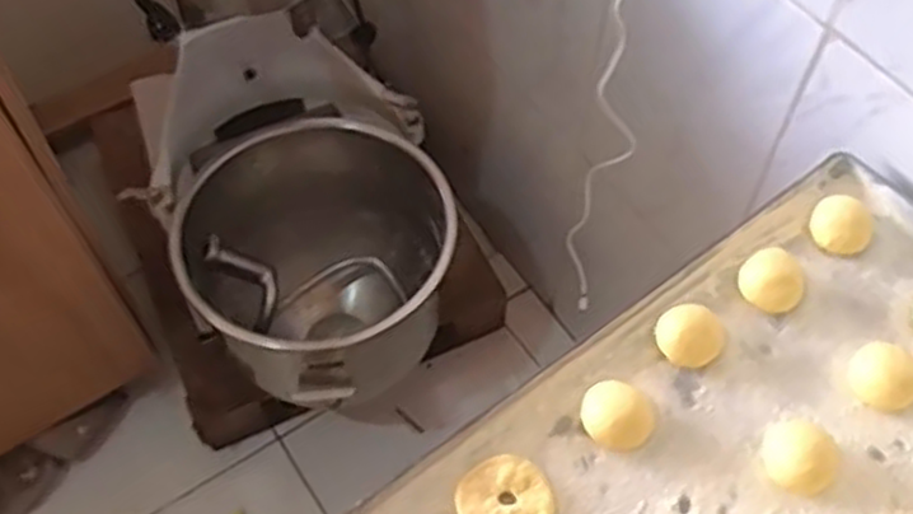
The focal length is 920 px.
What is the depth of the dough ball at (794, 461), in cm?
59.6
